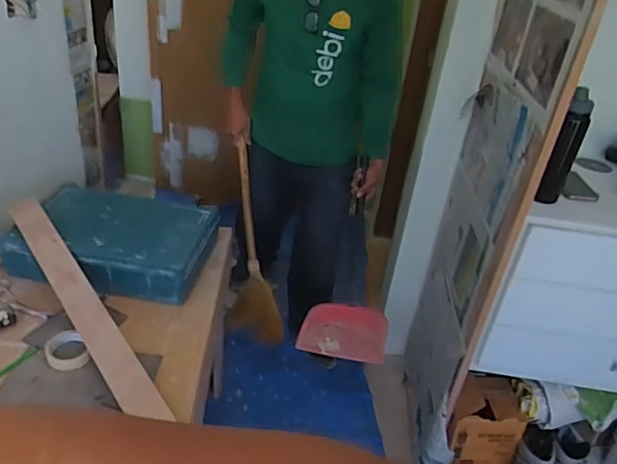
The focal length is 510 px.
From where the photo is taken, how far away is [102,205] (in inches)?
56.46

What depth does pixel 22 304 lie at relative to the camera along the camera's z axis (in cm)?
116.5

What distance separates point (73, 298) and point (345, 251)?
965mm

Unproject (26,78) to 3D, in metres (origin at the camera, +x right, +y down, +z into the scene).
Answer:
(-0.790, -0.431, 1.436)

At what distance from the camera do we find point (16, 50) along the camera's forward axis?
1.384 metres

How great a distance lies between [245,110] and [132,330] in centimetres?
87.2

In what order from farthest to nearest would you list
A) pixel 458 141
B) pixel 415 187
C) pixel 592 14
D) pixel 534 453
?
pixel 415 187
pixel 458 141
pixel 534 453
pixel 592 14

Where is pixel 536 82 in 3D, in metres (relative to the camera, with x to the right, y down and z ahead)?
(0.482, -0.316, 1.084)

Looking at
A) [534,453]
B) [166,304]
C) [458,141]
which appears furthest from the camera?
[458,141]

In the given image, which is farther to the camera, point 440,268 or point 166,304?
point 440,268

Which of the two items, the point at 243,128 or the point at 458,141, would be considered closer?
the point at 458,141

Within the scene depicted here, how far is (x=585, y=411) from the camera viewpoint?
1430 millimetres

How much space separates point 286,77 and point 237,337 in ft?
3.184

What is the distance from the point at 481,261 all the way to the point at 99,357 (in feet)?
2.938

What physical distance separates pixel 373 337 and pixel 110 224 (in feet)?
2.954

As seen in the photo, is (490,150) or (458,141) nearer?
(490,150)

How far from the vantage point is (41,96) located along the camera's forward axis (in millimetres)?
1510

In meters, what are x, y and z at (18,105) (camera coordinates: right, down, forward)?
(-0.803, -0.349, 1.419)

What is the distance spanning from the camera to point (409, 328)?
1.929m

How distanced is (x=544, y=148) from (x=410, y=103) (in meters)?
1.681

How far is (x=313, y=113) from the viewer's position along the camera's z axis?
164.1 centimetres

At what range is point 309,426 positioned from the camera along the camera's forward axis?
5.678 ft

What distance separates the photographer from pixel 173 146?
2846mm
